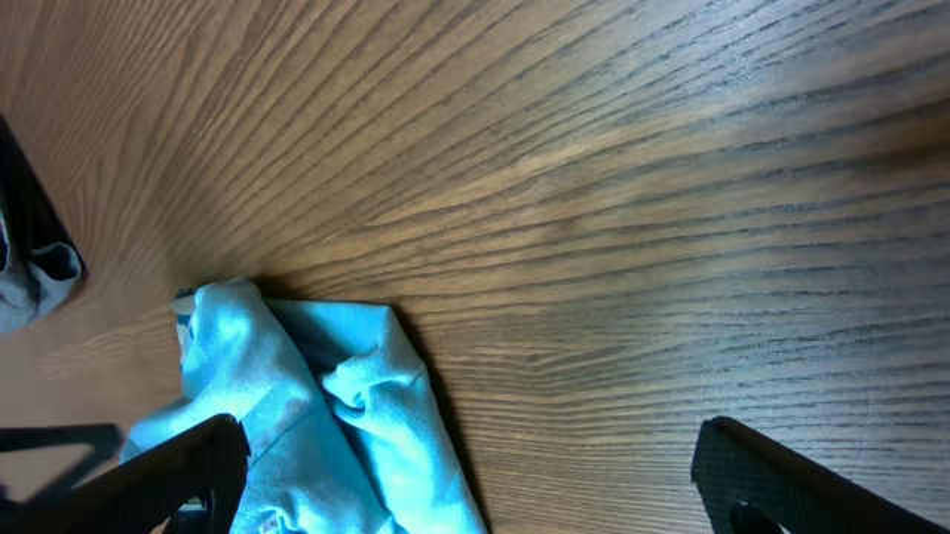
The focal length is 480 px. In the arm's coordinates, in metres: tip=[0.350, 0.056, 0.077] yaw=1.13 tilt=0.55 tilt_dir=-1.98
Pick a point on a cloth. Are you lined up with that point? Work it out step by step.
Cloth: at (308, 368)
Going straight down, the gripper lands at: (608, 275)
Error right in the picture ≈ -0.130 m
Error up in the picture ≈ -0.074 m
Picture right, in the arm's axes = (cos(yaw), sin(yaw)) = (cos(1.13), sin(1.13)) = (0.427, 0.904)
Picture up, in the arm's axes = (-sin(yaw), cos(yaw)) = (-0.904, 0.427)
Move = error right × picture right + error up × picture up = -0.130 × (0.427, 0.904) + (-0.074) × (-0.904, 0.427) = (0.011, -0.149) m
Target = tip + move = (0.350, 0.056) + (0.011, -0.149) = (0.361, -0.093) m
Length of the move = √(0.011² + (-0.149)²) = 0.149 m
Lined up (within 0.02 m)? 0.149 ≥ 0.02, so no
